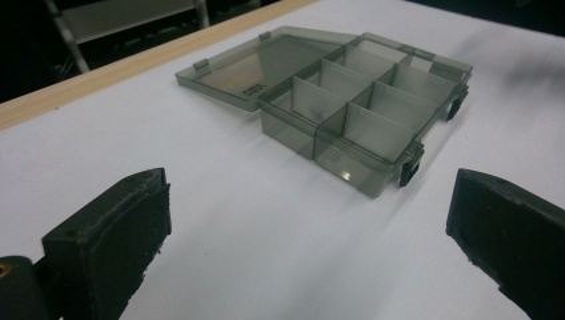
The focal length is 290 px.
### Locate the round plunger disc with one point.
I can't spot any round plunger disc.

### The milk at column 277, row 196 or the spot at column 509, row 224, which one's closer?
The camera can't see the milk from here.

